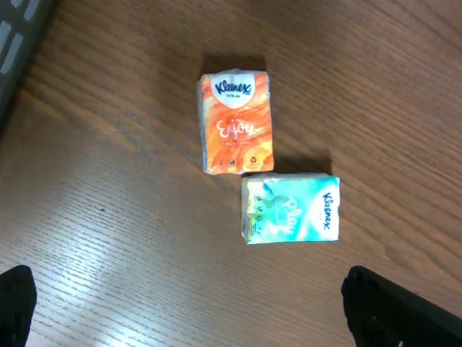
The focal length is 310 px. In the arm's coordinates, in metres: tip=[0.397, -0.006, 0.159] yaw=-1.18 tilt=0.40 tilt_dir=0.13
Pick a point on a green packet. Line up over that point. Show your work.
Green packet: at (290, 201)
Where the gripper would land: (163, 201)
Gap right in the picture: about 0.095 m
Gap up in the picture: about 0.004 m
Picture right, in the arm's axes = (cos(yaw), sin(yaw)) = (cos(-1.18), sin(-1.18)) = (0.381, -0.925)
Picture up, in the arm's axes = (-sin(yaw), cos(yaw)) = (0.925, 0.381)
Move = gap right * picture right + gap up * picture up = 0.095 * (0.381, -0.925) + 0.004 * (0.925, 0.381) = (0.040, -0.086) m
Goal = tip + move = (0.397, -0.006) + (0.040, -0.086) = (0.437, -0.092) m
Distance to move = sqrt(0.040^2 + (-0.086)^2) = 0.095 m
Lined up already (within 0.02 m)? 0.095 >= 0.02, so no
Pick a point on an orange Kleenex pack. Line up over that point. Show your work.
Orange Kleenex pack: at (234, 90)
Where the gripper would land: (163, 201)
Gap right in the picture: about 0.051 m
Gap up in the picture: about 0.086 m
Picture right, in the arm's axes = (cos(yaw), sin(yaw)) = (cos(-1.18), sin(-1.18)) = (0.381, -0.925)
Picture up, in the arm's axes = (-sin(yaw), cos(yaw)) = (0.925, 0.381)
Move = gap right * picture right + gap up * picture up = 0.051 * (0.381, -0.925) + 0.086 * (0.925, 0.381) = (0.099, -0.014) m
Goal = tip + move = (0.397, -0.006) + (0.099, -0.014) = (0.496, -0.020) m
Distance to move = sqrt(0.099^2 + (-0.014)^2) = 0.100 m
Lined up already (within 0.02 m)? 0.100 >= 0.02, so no
